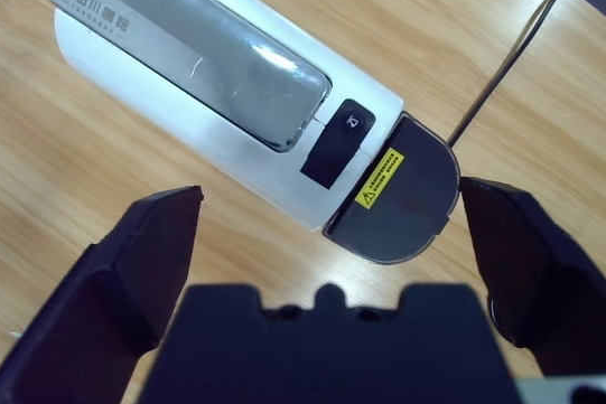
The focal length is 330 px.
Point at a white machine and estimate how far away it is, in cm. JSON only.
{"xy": [160, 30], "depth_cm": 17.3}
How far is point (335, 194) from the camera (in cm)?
18.7
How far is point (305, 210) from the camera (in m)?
0.200
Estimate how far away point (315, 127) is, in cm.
17.7
